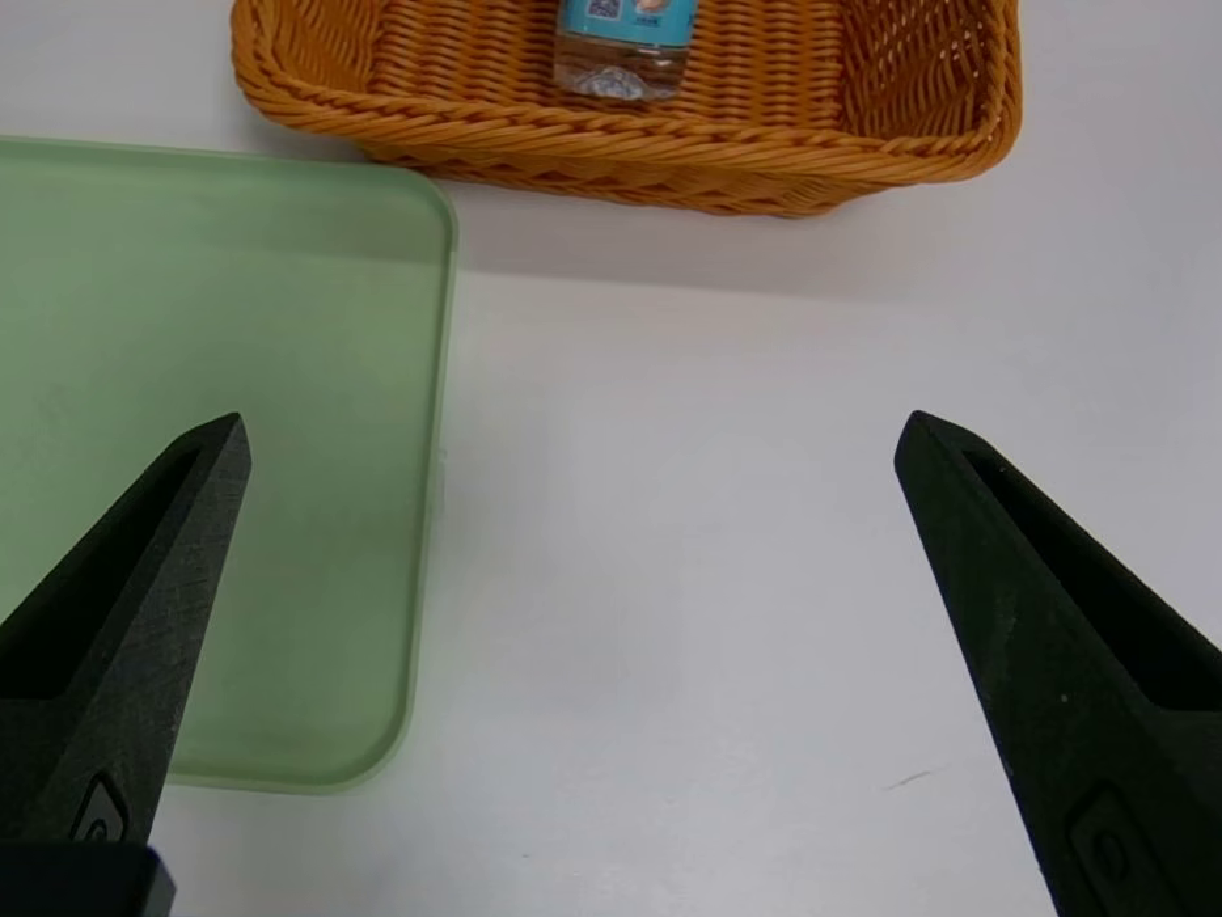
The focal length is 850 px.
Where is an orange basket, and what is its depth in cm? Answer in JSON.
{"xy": [848, 100], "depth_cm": 39.3}
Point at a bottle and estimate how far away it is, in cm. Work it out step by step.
Pixel: (626, 63)
Edges: (555, 50), (686, 50)
Apparent span = 686 - 555 = 131 px
True span ~ 5.5 cm
Distance from the camera = focal length * true span / apparent span = 850 * 5.5 / 131 = 35.7 cm
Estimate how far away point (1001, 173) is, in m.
0.41
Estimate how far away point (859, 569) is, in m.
0.35
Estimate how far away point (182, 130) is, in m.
0.40
